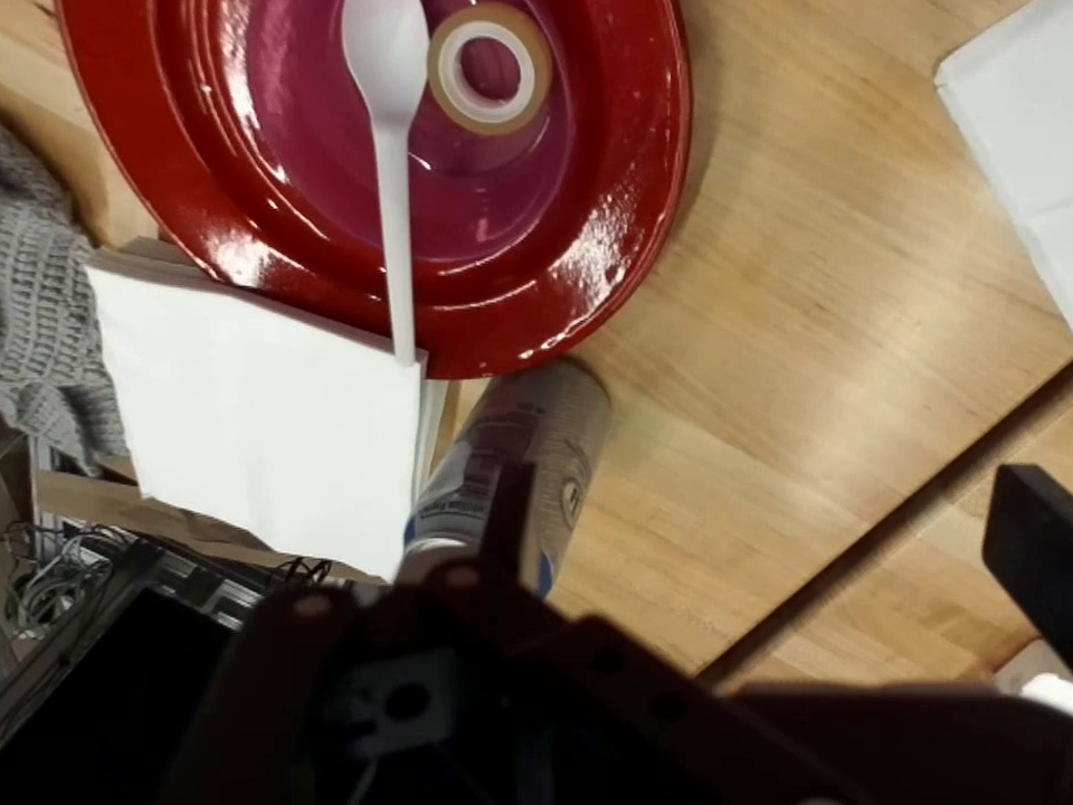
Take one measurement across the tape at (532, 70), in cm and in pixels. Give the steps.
True span ≈ 4.6 cm
Edge pixels: (428, 69), (552, 69)
Apparent span = 552 − 428 = 124 px
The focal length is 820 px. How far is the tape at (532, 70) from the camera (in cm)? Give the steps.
Distance from the camera = focal length × true span / apparent span = 820 × 4.6 / 124 = 30.4 cm
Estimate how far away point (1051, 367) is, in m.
0.340
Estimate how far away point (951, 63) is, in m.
0.280
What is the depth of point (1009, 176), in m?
0.298
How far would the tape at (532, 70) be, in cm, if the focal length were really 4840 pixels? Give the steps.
Distance from the camera = focal length × true span / apparent span = 4840 × 4.6 / 124 = 179.5 cm
